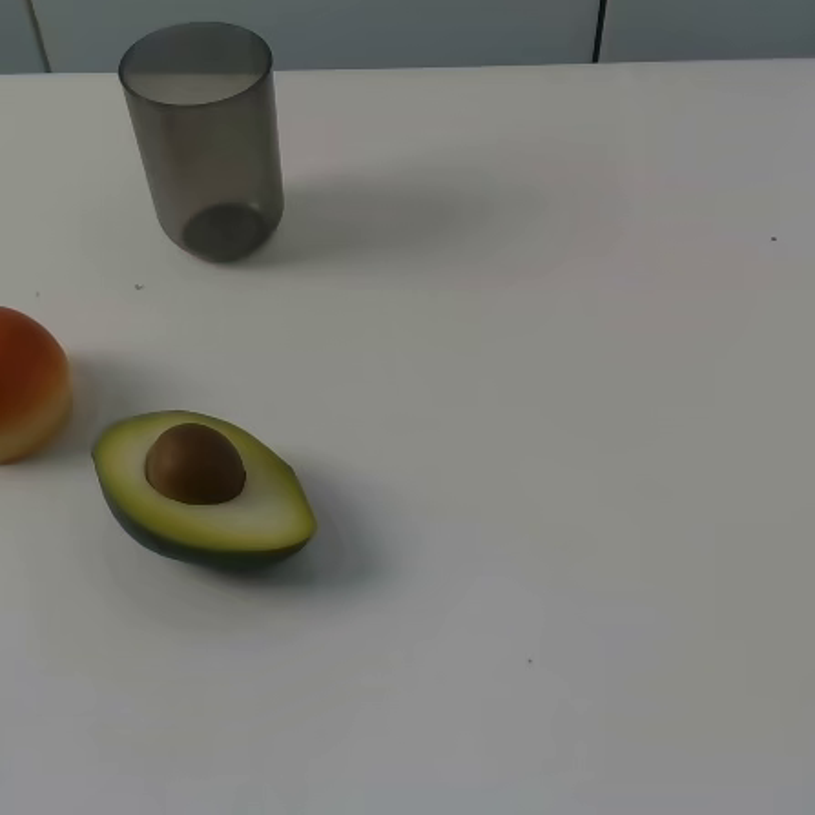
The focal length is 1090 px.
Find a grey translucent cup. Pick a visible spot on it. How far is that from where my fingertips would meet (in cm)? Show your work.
Where the fingertips would meet: pixel (403, 666), depth ≈ 12.0 cm
Grey translucent cup: pixel (196, 81), depth ≈ 54.5 cm
Forward = object depth - fingertip depth = 54.5 - 12.0 = 42.5 cm
Right of the fingertips ≈ -8.6 cm
Down from the fingertips ≈ -18.1 cm
Distance = sqrt(forward^2 + right^2 + down^2) = sqrt(42.5^2 + (-8.6)^2 + (-18.1)^2) = 47.0 cm
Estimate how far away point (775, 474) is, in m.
0.453
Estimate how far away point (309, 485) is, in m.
0.460
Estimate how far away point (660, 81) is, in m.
0.652
